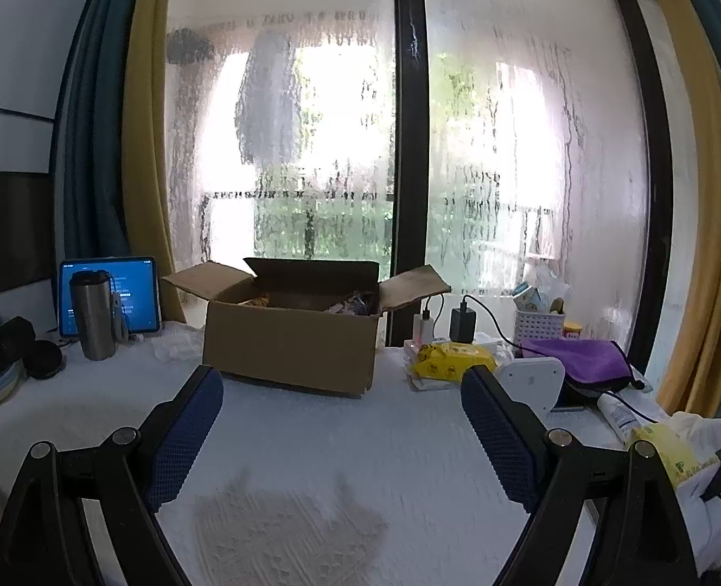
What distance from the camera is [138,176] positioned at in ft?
1.893

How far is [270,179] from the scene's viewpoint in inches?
29.43

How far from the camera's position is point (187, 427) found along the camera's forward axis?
0.083 m

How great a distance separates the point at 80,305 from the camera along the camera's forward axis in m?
0.435

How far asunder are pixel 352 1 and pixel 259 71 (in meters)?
0.319

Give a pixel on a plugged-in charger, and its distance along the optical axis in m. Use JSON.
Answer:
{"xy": [463, 324], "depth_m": 0.624}

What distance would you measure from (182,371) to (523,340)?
23.32 inches

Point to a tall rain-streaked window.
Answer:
(324,136)

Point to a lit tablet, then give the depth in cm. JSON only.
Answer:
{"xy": [137, 293], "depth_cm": 60.7}

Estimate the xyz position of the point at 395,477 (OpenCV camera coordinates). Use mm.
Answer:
(41, 203, 328)

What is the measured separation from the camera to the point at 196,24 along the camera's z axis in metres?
0.631

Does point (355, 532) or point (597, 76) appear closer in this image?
point (355, 532)

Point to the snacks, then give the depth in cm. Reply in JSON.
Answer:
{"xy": [355, 304], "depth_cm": 54.7}

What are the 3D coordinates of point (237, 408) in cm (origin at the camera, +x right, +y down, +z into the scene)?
(-17.2, 16.7, 43.4)

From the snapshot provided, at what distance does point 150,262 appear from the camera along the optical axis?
63.5 cm

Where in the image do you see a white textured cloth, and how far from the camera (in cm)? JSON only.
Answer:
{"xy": [346, 440], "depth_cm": 39.1}

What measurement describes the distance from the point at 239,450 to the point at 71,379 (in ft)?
1.119

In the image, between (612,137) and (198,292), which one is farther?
(612,137)

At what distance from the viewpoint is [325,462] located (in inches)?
13.71

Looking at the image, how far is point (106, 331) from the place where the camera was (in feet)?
1.590

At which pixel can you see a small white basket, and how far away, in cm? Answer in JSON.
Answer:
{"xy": [541, 324], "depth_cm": 53.5}

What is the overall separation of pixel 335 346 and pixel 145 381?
0.322 meters

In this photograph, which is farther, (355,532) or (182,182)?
(182,182)
